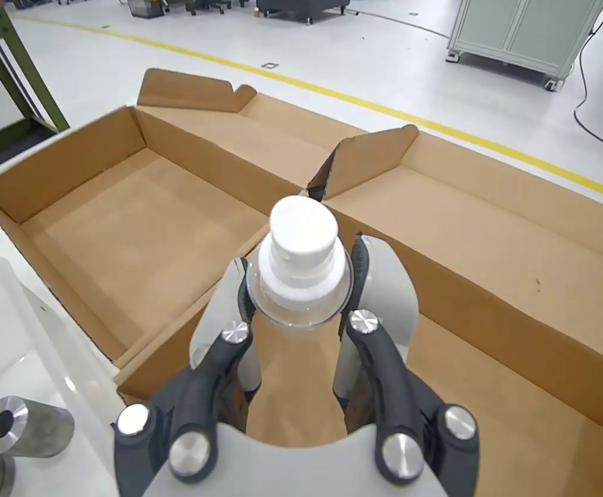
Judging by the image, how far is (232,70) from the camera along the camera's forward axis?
7.616ft

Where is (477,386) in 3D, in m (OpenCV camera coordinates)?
(0.147, 0.116, 0.224)

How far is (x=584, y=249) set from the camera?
302 millimetres

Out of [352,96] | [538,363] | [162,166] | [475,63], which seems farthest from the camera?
[475,63]

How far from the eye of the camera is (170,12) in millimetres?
3849

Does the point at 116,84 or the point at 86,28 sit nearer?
the point at 116,84

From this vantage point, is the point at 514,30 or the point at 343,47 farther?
the point at 343,47

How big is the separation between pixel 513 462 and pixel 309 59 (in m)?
2.912

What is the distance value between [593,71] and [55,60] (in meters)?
4.907

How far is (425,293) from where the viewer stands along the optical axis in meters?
0.248

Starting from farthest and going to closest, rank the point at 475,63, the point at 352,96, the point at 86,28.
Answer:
the point at 86,28, the point at 475,63, the point at 352,96

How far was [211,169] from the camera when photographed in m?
0.365

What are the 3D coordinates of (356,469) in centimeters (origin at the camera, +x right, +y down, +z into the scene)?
(1.1, 4.5, 5.4)

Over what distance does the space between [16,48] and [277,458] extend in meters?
0.898

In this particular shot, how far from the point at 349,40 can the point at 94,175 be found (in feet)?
10.740

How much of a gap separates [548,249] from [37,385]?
518 millimetres

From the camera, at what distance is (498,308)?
20.8cm

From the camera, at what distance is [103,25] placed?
3.398 m

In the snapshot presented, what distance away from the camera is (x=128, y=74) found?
7.530 ft

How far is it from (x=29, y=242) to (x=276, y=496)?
0.417 m

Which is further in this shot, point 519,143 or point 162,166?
point 519,143

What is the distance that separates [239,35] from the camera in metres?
2.975

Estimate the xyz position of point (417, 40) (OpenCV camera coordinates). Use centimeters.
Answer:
(121.6, -221.4, 294.1)
